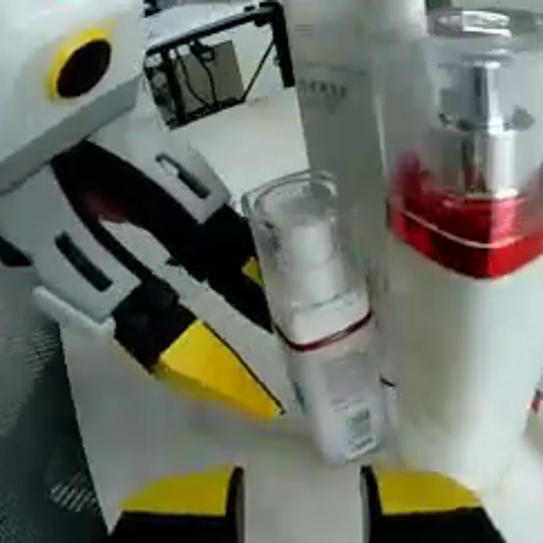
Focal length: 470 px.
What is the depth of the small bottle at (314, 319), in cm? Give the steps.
Real size ≈ 2.9 cm
Edges: (275, 330), (370, 304)
Size in pixels = √((370 - 275)² + (330 - 304)²) = 98 px
Depth = focal length × real size / size in pixels = 470 × 2.9 / 98 = 13.9 cm
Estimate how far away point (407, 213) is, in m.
0.105
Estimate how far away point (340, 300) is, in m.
0.134
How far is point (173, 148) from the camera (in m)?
0.185
